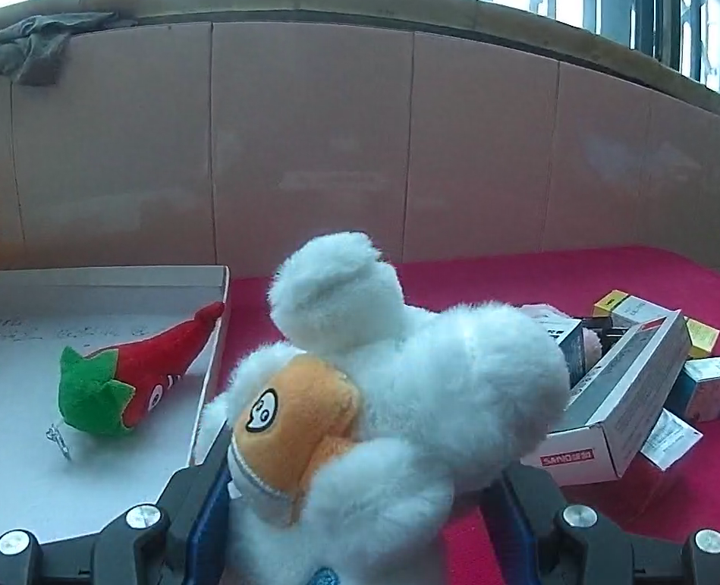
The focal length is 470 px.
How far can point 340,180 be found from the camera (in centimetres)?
45.1

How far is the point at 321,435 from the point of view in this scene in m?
0.074

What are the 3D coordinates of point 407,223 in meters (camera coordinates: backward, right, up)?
(-0.491, 0.050, 0.073)

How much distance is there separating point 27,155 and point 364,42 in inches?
13.25

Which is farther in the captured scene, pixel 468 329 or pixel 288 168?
pixel 288 168

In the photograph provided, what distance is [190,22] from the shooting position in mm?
350

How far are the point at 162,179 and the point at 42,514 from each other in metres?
0.311

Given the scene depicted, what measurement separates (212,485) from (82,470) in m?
0.170

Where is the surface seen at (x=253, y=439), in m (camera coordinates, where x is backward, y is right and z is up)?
(-0.076, -0.018, -0.025)

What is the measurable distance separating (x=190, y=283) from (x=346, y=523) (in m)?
0.325

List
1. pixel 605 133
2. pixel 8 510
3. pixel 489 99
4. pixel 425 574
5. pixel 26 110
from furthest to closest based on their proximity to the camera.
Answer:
pixel 605 133 > pixel 489 99 > pixel 26 110 > pixel 8 510 > pixel 425 574

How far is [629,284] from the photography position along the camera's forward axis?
47.6cm

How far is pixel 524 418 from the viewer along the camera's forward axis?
0.225ft

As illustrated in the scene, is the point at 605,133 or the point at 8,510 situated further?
the point at 605,133

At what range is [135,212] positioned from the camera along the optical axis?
397mm

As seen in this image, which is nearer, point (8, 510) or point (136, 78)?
point (8, 510)

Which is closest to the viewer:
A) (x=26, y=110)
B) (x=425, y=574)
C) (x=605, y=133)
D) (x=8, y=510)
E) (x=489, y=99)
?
(x=425, y=574)

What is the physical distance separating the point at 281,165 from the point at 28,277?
0.840 feet

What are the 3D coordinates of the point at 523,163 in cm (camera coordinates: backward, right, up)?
(-51.0, 19.1, 15.1)

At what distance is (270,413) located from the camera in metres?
0.077

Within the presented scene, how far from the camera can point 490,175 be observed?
1.645ft

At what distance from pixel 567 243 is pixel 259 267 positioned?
39.4 centimetres

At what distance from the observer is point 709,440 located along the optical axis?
230 millimetres
